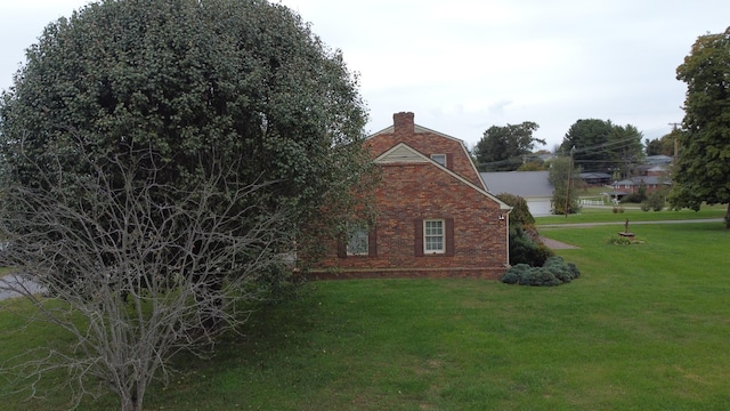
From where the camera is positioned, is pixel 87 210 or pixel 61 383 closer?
pixel 87 210

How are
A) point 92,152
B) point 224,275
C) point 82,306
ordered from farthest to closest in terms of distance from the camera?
point 224,275 > point 92,152 > point 82,306

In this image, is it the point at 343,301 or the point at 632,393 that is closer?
the point at 632,393

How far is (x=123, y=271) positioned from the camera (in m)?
5.64

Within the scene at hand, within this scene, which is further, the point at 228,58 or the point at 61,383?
the point at 61,383

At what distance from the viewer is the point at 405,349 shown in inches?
368

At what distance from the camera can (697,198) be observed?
96.1ft

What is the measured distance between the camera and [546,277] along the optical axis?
14.9m

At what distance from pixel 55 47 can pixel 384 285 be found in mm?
10436

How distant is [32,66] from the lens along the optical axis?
743cm

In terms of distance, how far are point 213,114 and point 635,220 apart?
3708 centimetres

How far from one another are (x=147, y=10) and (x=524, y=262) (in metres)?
14.3

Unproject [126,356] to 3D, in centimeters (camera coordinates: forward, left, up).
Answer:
(554, 263, -167)

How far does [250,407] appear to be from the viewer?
720cm

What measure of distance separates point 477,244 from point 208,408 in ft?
36.5

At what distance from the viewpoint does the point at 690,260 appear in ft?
61.2

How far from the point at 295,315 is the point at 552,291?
23.8 ft

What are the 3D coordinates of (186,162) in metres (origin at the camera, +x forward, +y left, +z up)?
(7.61, 2.70, 0.65)

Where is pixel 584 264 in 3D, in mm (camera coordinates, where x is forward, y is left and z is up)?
(18656, -8157, -2182)

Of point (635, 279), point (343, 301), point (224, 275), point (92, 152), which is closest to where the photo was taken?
point (92, 152)

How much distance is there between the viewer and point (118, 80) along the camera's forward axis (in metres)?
6.71

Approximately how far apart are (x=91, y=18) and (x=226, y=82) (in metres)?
2.44

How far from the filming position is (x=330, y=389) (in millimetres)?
7707
